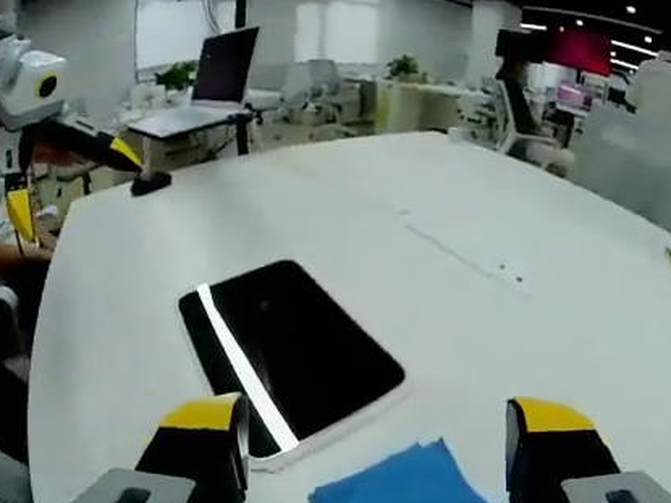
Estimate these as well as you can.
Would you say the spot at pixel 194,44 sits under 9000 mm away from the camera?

yes

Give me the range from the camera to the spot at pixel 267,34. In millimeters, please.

4050 mm

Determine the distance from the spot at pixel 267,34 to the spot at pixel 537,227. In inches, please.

190.0 in

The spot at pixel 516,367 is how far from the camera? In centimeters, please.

28.6 cm

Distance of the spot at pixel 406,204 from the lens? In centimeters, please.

60.2 cm

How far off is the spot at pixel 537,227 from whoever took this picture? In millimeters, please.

537 mm

